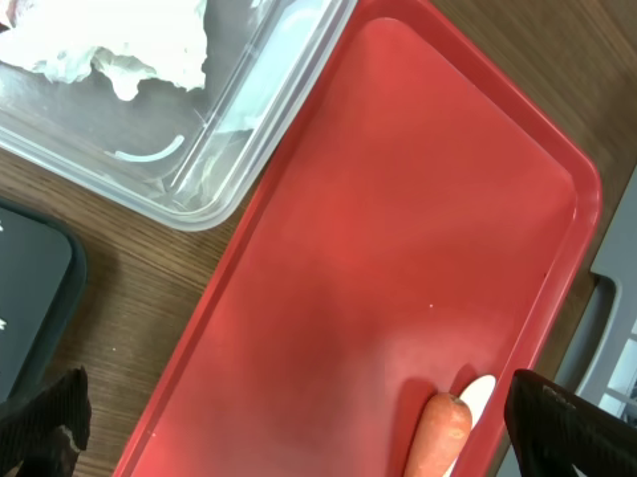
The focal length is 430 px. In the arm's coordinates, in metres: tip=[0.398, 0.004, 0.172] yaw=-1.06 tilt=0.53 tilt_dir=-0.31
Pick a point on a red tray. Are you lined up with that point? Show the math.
Red tray: pixel (386, 290)
Where the gripper would land: (180, 264)
Error right in the picture ≈ 0.150 m
Error up in the picture ≈ -0.029 m
Picture right, in the arm's axes = (cos(yaw), sin(yaw)) = (cos(-1.06), sin(-1.06)) = (0.489, -0.872)
Picture up, in the arm's axes = (-sin(yaw), cos(yaw)) = (0.872, 0.489)
Move = error right × picture right + error up × picture up = 0.150 × (0.489, -0.872) + (-0.029) × (0.872, 0.489) = (0.048, -0.145) m
Goal = tip + move = (0.398, 0.004) + (0.048, -0.145) = (0.446, -0.141) m
Distance to move = √(0.048² + (-0.145)²) = 0.153 m
Lined up (within 0.02 m)? 0.153 ≥ 0.02, so no
